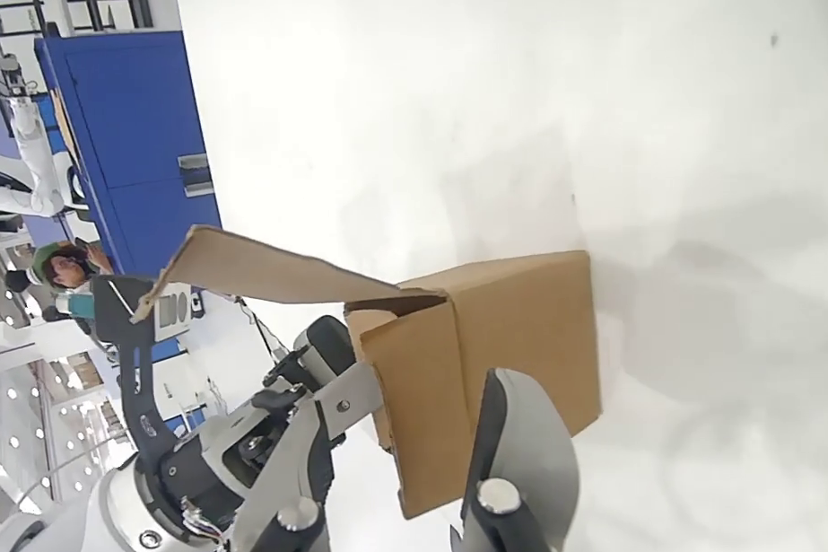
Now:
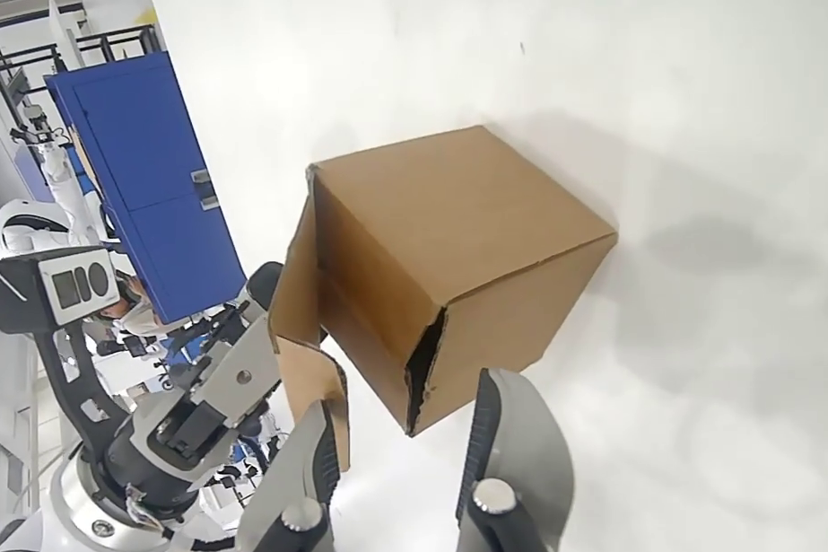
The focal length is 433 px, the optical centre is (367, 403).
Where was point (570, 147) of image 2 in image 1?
[601, 290]
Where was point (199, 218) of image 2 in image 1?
[182, 203]
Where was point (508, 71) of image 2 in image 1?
[558, 212]
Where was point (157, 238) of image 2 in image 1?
[135, 219]
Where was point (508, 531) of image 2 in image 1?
on the gripper
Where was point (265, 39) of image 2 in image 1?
[310, 87]
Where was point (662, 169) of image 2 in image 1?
[677, 332]
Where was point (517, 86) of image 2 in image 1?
[564, 227]
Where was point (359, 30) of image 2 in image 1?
[417, 121]
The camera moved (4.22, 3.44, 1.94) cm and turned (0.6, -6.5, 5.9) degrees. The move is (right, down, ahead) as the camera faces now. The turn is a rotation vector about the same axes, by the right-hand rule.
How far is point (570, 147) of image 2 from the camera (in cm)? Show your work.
Same point in image 1: (601, 290)
Lens distortion: small
With the camera's turn undone = (601, 290) rotated by (-0.6, 6.5, -5.9) degrees = (654, 259)
Disparity in y = 259 − 147 = 112 px
Pixels from centre = 259 − 403 = -144 px
Depth = (focal length × move down − pixels from centre × move ahead) ÷ disparity = (433 × 3.44 − (-144) × 1.94) ÷ 112 = (1489.52 − (-279.36)) ÷ 112 = 1768.88 ÷ 112 = 15.8 cm
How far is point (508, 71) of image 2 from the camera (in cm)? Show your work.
Same point in image 1: (558, 212)
Lens distortion: too large to triangulate
Estimated depth ≈ 15.8 cm
